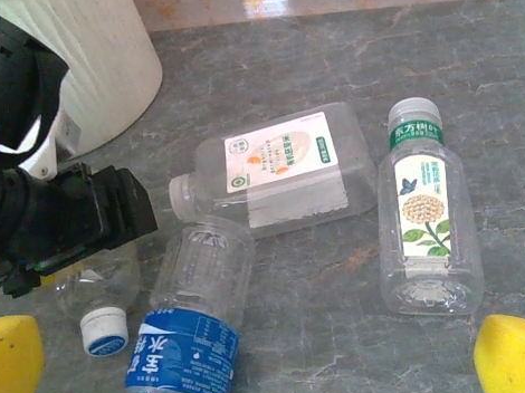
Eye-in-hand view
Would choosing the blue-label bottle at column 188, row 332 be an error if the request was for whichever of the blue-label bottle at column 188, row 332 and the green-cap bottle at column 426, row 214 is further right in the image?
Yes.

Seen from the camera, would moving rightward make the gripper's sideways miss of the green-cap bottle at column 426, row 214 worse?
No.

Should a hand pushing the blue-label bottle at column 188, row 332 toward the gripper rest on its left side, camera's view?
Yes.

